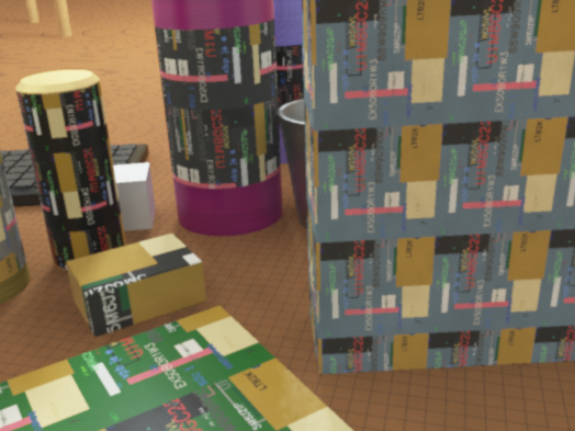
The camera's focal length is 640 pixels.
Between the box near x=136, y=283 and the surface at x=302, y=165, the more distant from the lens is the surface at x=302, y=165.
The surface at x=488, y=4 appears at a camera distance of 26.7 cm.
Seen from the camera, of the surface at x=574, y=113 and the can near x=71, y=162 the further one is the can near x=71, y=162.
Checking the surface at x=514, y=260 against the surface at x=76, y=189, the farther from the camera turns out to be the surface at x=76, y=189.
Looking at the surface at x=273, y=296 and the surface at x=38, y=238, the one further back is the surface at x=38, y=238.
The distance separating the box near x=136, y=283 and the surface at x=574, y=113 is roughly 24.9 cm.
